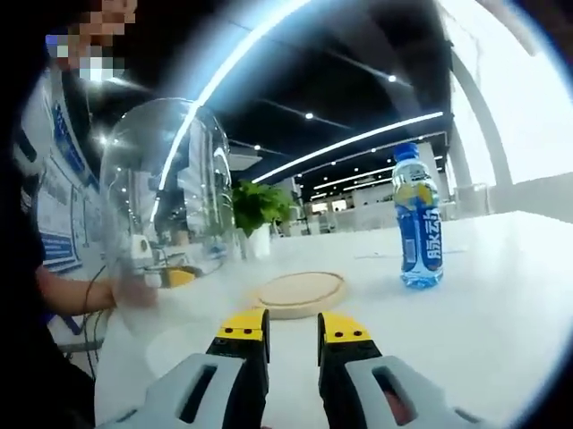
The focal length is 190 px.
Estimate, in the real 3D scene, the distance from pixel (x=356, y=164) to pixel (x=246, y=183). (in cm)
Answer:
Around 477cm.
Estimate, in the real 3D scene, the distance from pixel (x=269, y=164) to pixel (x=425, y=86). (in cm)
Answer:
Around 390cm.
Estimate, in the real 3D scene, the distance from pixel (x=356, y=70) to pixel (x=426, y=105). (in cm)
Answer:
Around 173cm.
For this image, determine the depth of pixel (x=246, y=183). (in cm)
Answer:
About 70cm.
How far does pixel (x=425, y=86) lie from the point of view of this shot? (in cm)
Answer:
Pixel (x=425, y=86) sits about 199cm away.
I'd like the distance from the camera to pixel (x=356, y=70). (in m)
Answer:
1.96m, roughly.
